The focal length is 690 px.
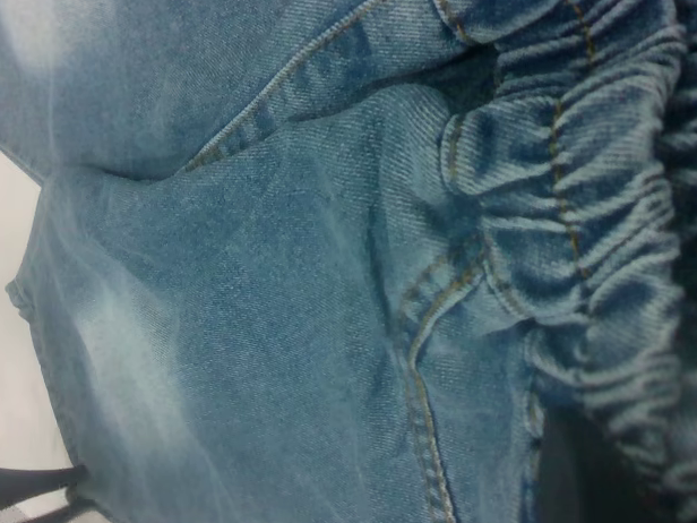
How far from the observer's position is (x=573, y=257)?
0.137m

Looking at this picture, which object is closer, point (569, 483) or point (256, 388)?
point (569, 483)

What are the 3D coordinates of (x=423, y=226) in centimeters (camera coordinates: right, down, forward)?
(1.8, -0.8, 16.7)

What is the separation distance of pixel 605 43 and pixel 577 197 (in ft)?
0.094

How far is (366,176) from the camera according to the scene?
0.179 meters

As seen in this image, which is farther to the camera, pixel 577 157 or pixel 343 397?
pixel 343 397

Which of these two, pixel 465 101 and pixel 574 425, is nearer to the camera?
pixel 574 425

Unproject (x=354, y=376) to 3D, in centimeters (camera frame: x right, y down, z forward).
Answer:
(0.2, 3.4, 20.6)

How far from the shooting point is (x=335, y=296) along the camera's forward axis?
0.207m

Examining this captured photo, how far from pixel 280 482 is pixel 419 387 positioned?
0.100 m

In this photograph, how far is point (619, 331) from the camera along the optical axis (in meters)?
0.128

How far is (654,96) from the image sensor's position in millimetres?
122

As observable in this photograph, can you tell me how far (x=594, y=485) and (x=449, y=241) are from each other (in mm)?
76

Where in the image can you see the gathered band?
[586, 195]

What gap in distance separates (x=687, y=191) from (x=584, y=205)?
0.059 feet

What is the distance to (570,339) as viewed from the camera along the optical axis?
13.9 cm

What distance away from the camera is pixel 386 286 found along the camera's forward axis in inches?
7.29

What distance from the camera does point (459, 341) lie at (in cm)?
16.7
